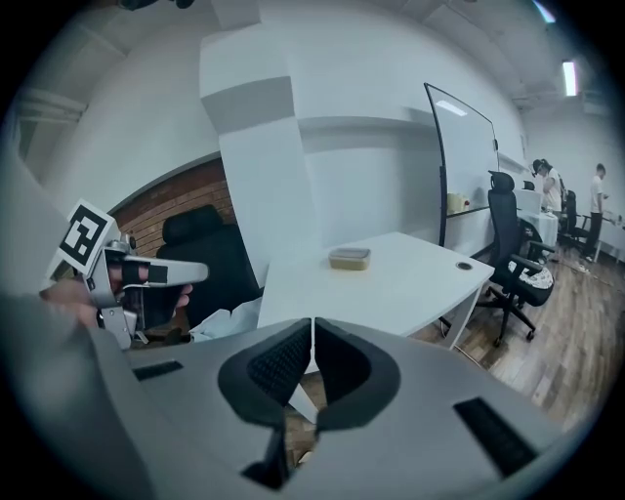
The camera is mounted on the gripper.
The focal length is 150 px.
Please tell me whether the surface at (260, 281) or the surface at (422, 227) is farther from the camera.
The surface at (422, 227) is farther.
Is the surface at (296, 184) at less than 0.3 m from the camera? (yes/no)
no
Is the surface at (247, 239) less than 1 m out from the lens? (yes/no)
yes
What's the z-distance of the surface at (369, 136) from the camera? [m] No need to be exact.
0.83 m, roughly.
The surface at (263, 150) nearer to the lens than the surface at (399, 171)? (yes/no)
yes
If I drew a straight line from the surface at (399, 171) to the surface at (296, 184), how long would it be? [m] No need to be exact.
I'd say 0.81 m.
